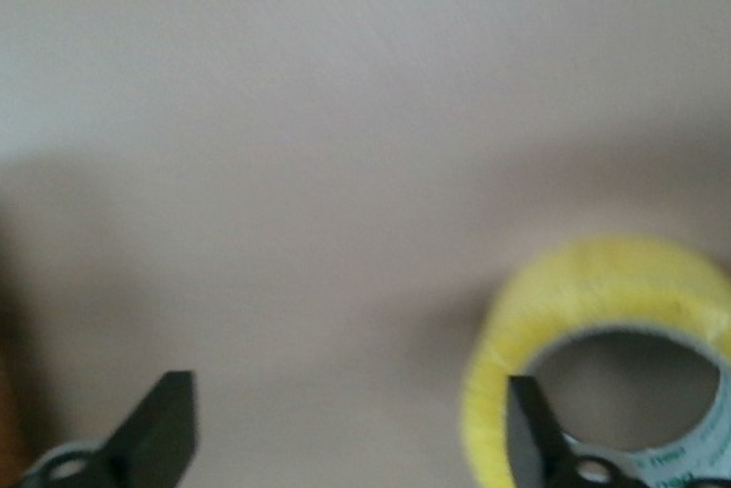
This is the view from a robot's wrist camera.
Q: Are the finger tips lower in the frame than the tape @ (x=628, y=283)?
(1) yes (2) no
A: (1) yes
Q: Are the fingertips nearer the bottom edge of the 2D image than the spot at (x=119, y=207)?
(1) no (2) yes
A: (2) yes
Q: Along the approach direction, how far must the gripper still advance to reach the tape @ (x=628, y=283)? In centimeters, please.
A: 1.8cm.
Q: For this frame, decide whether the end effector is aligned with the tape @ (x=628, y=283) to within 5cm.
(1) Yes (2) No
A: (2) No
